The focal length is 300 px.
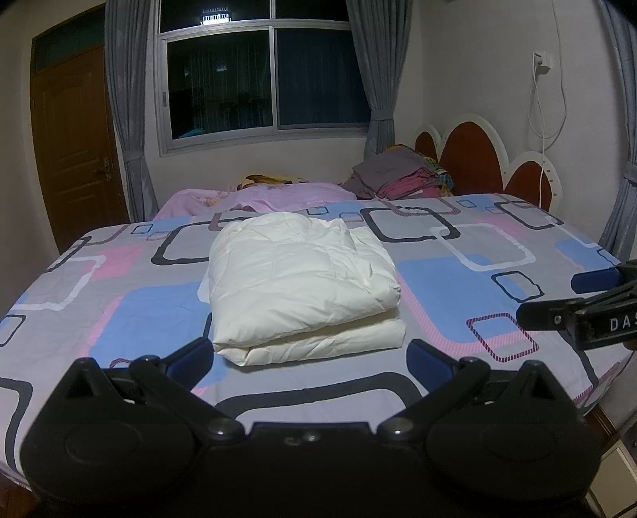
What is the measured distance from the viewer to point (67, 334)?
0.331 m

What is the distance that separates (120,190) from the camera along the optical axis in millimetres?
1744

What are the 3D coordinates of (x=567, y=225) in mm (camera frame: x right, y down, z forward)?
(909, -163, 771)

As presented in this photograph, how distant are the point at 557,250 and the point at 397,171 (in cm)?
126.5

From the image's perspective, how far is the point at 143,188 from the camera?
1.743 m

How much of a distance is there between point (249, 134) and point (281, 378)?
1999mm

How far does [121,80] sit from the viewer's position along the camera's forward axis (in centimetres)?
132.2

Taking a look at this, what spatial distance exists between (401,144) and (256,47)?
1315mm

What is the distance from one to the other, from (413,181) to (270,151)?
3.346ft

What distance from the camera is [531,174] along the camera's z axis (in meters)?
1.135

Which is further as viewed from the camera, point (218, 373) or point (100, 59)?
point (100, 59)

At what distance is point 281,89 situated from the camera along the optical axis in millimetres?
1852

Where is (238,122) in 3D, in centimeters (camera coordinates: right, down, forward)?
(-54.2, -105.6, 189.3)

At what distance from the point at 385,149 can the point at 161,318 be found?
2.141 m

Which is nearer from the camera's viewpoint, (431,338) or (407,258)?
(431,338)

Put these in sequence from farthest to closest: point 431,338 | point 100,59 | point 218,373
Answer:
point 100,59
point 431,338
point 218,373

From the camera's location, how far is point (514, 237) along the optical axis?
0.659 meters

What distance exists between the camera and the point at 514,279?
1.587ft

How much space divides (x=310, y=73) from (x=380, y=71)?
0.524 m

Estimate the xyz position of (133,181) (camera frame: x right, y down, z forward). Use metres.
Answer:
(-1.233, -0.608, 1.698)

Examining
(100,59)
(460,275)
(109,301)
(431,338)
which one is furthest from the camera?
(100,59)

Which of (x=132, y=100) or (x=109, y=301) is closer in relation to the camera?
(x=109, y=301)

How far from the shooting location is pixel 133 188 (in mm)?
1716
